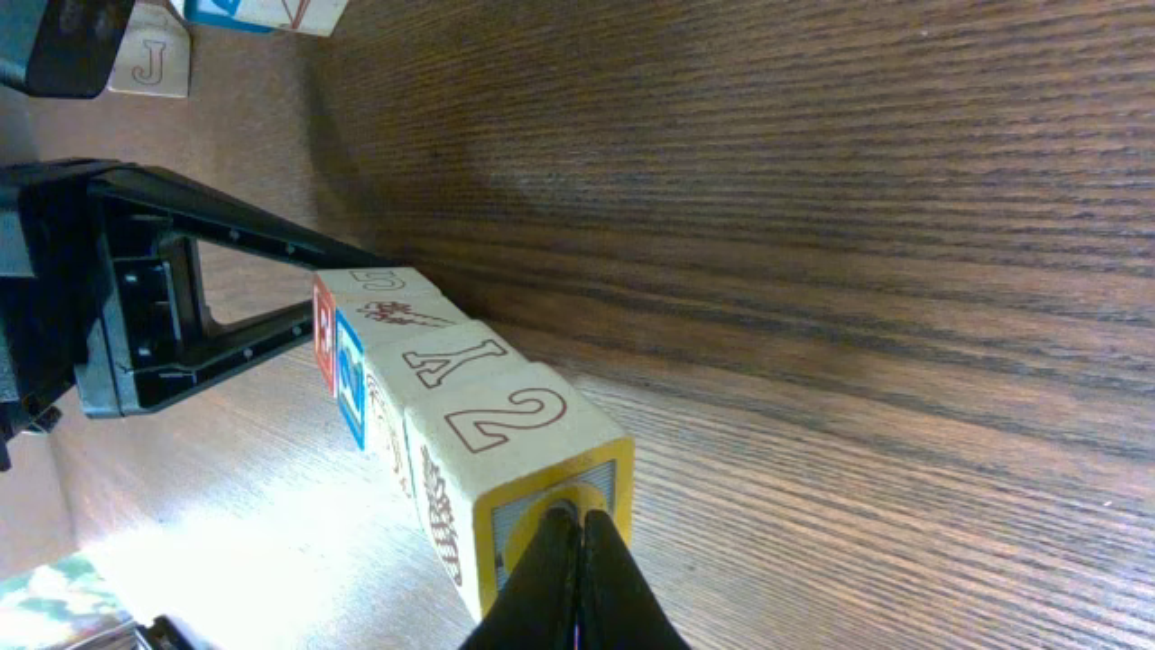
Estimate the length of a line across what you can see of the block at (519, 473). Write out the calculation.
True span ≈ 3.8 cm
Edges: (422, 525), (614, 424)
Span in the image = √((614 − 422)² + (525 − 424)²) = 217 px
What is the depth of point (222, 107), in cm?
25.6
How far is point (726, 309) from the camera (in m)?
0.126
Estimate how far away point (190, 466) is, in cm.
38.6
